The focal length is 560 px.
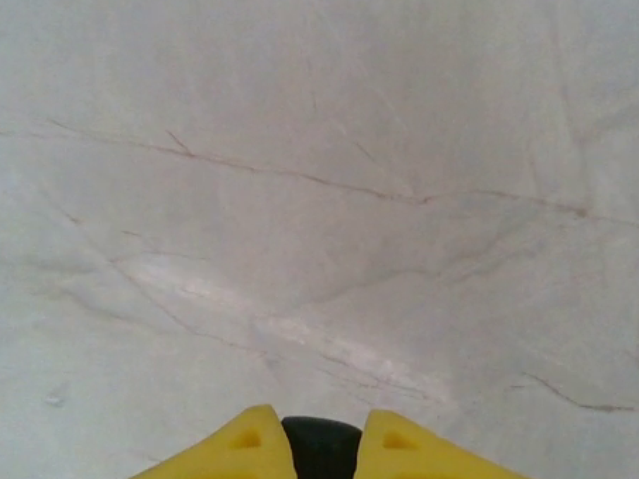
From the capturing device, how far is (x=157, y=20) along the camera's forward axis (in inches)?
5.15

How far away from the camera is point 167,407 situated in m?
0.17

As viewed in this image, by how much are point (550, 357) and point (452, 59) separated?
79 millimetres

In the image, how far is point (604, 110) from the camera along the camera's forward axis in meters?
0.12

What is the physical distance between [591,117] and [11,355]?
0.574 ft

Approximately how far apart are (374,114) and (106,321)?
9.7cm

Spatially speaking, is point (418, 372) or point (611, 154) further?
point (418, 372)

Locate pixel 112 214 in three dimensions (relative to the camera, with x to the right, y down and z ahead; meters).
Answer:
(-0.056, -0.007, 0.149)

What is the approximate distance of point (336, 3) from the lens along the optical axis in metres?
0.12

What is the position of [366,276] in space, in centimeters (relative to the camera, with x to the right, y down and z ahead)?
(1.2, 1.0, 14.3)

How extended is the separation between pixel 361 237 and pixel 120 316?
0.07 metres

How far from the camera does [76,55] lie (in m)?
0.14

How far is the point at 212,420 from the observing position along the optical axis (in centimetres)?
16.6

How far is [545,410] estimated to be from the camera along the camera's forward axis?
147 millimetres

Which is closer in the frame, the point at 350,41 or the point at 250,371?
the point at 350,41

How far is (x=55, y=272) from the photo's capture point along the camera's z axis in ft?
0.52

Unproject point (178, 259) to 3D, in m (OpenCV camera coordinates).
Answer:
(-0.038, 0.006, 0.150)

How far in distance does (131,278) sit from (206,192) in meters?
0.04

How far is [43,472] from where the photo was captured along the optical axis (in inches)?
7.26

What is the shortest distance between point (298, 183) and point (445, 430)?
8.0 centimetres
